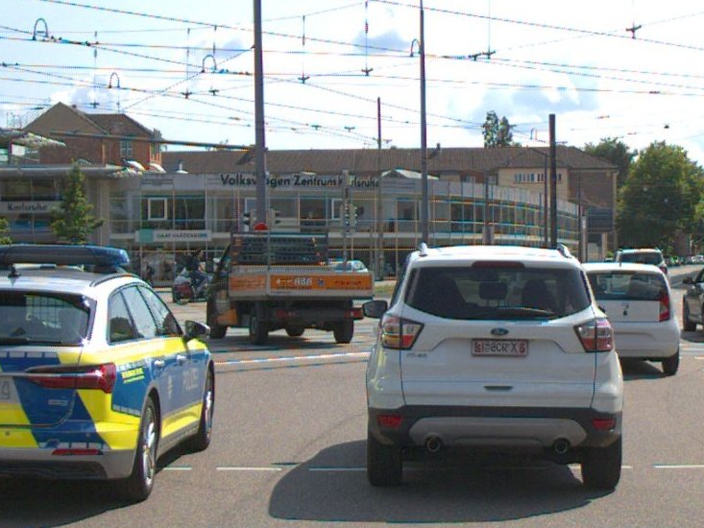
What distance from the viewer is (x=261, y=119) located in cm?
5658

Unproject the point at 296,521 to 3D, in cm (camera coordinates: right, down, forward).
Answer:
(-33, 148, 937)

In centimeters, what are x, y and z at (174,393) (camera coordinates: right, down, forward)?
(-127, 88, 1114)

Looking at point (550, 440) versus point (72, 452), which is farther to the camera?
point (550, 440)

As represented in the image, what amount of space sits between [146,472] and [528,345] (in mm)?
2611

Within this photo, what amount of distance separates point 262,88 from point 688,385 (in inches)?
1512

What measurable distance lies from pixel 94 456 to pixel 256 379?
10961mm

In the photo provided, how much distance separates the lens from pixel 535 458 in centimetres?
1063

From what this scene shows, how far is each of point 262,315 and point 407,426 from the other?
17.7 m

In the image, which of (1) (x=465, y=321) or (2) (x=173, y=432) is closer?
(1) (x=465, y=321)

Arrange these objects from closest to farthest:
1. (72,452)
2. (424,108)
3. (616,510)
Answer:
(72,452), (616,510), (424,108)

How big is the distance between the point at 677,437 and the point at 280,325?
14.5m

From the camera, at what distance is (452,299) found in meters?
10.2

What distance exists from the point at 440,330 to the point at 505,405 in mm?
627

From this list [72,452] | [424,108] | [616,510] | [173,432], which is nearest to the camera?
[72,452]

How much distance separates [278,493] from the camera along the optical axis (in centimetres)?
1056

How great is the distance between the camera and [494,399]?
32.9 ft

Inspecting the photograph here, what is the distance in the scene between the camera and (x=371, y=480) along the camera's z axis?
36.3 feet

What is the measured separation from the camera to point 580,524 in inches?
370

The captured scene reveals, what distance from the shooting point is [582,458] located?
1067cm

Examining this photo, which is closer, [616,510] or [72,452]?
[72,452]

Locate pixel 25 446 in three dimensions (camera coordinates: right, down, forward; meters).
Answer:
(-1.89, 1.02, 9.08)

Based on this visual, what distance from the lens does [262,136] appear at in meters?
56.6
